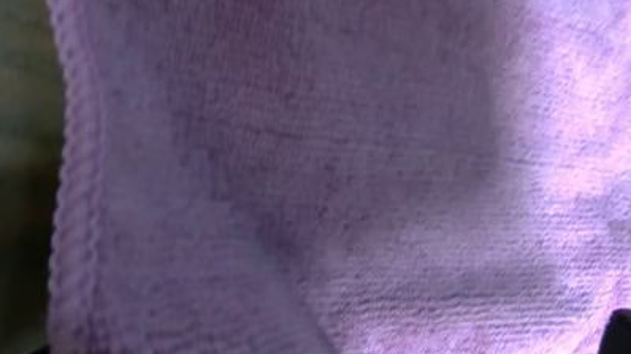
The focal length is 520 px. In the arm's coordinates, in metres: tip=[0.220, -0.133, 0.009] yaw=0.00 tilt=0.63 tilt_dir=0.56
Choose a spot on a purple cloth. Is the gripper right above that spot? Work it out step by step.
Purple cloth: pixel (452, 80)
Where the gripper would land: (315, 294)
Offset right in the picture ~ 0.035 m
Offset up in the picture ~ 0.046 m
Picture right, in the arm's axes = (cos(yaw), sin(yaw)) = (cos(0.00), sin(0.00)) = (1.000, 0.000)
Picture up, in the arm's axes = (-sin(yaw), cos(yaw)) = (0.000, 1.000)
Move = offset right * picture right + offset up * picture up = 0.035 * (1.000, 0.000) + 0.046 * (0.000, 1.000) = (0.035, 0.046) m
Goal = tip + move = (0.220, -0.133) + (0.035, 0.046) = (0.255, -0.087) m
Length of the move = sqrt(0.035**2 + 0.046**2) = 0.058 m
Lined up (within 0.02 m)? 0.058 >= 0.02, so no
